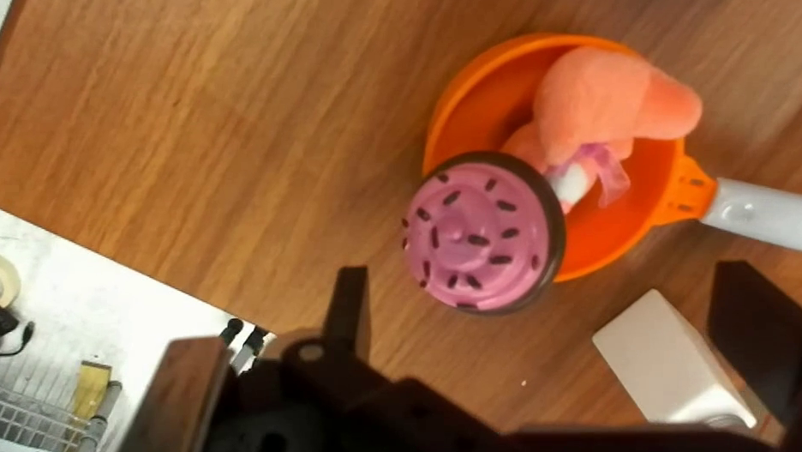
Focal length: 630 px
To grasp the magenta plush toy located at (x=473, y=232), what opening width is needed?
4.6 cm.
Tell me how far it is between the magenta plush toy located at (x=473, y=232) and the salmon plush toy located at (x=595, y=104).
5.2 cm.
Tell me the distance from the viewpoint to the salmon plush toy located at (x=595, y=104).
18.1 cm.
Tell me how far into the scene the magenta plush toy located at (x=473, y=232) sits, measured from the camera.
17.4 cm.
